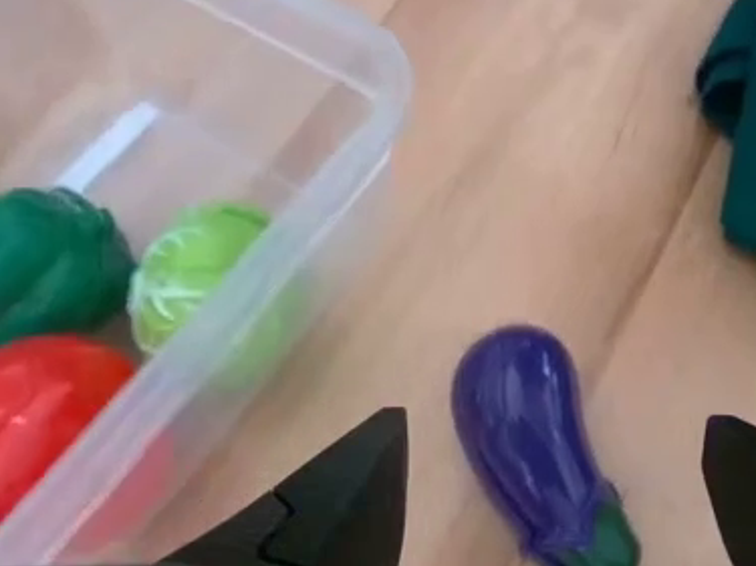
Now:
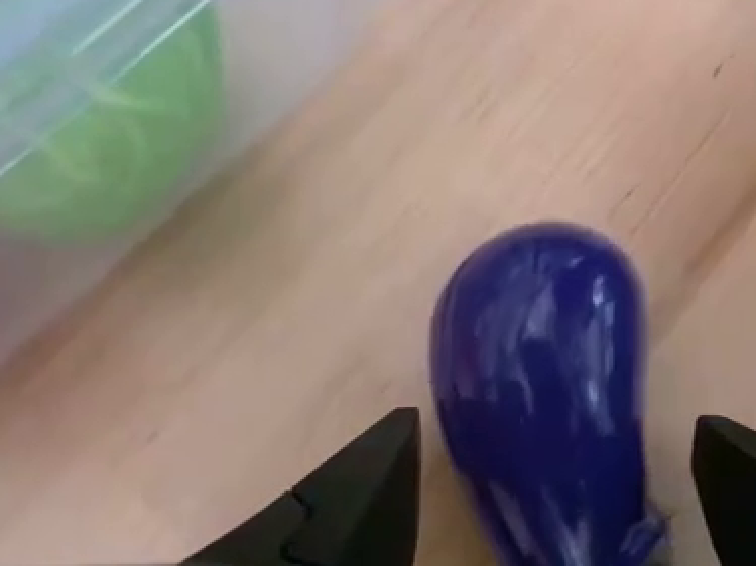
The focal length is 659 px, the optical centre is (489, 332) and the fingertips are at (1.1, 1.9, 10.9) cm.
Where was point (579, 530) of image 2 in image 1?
[561, 501]
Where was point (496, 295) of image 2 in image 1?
[483, 374]
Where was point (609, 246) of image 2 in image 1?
[547, 333]
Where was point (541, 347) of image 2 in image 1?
[517, 400]
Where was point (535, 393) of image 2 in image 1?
[520, 430]
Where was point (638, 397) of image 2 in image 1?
[581, 424]
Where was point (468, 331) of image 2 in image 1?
[473, 401]
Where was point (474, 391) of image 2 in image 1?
[487, 438]
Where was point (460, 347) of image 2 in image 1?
[471, 413]
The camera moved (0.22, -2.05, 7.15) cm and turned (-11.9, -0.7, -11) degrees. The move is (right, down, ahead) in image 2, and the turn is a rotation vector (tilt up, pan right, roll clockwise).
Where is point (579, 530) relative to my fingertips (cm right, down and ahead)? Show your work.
Match in image 1: (561, 501)
Lens distortion: small
With the camera's turn undone = (561, 501) rotated by (11.9, 0.7, 11) degrees = (547, 372)
Disparity in y = 372 - 530 = -158 px
Pixels from centre = 372 - 332 = 40 px
Depth = (focal length * move down - pixels from centre * move ahead) / disparity = (659 * (-2.05) - 40 * 7.15) / (-158) = (-1350.95 - 286) / (-158) = -1636.95 / (-158) = 10.4 cm
Right of the camera = (x - centre x) * depth / focal length = (579 - 489) * 10.4 / 659 = 1.4 cm
Down from the camera = (y - centre y) * depth / focal length = (530 - 332) * 10.4 / 659 = 3.1 cm
From the fingertips = (right, down, depth) - fingertips = (1.4, 3.1, 10.4) - (1.1, 1.9, 10.9) = (0.3, 1.2, -0.5) cm
Between the fingers? maybe
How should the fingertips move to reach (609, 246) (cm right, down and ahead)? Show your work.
Match in image 1: (547, 333)
Lens distortion: small
With the camera's turn undone = (547, 333) rotated by (11.9, 0.7, 11) degrees = (568, 207)
Disparity in x = 568 - 609 = -41 px
Pixels from centre = 568 - 489 = 79 px
Depth = (focal length * move right - pixels from centre * move ahead) / disparity = (659 * 0.22 - 79 * 7.15) / (-41) = (144.98 - 564.85) / (-41) = -419.87 / (-41) = 10.2 cm
Right of the camera = (x - centre x) * depth / focal length = (609 - 489) * 10.2 / 659 = 1.9 cm
Down from the camera = (y - centre y) * depth / focal length = (246 - 332) * 10.2 / 659 = -1.3 cm
From the fingertips = (right, down, depth) - fingertips = (1.9, -1.3, 10.2) - (1.1, 1.9, 10.9) = (0.8, -3.2, -0.7) cm
Between the fingers? no
